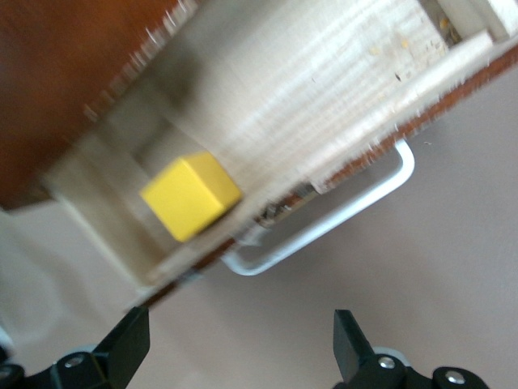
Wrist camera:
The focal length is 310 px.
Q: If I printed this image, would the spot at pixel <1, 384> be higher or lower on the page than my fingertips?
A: The spot at pixel <1, 384> is lower in the image.
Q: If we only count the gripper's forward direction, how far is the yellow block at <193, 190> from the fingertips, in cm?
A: The yellow block at <193, 190> is 7.0 cm ahead.
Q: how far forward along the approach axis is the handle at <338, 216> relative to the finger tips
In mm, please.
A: It's 77 mm.
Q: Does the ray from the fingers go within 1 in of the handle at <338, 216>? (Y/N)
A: N
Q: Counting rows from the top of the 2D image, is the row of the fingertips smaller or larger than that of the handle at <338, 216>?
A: The row number is larger for the fingertips.
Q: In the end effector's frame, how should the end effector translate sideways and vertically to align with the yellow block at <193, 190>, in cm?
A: Move 4.0 cm to the left and 6.2 cm up.
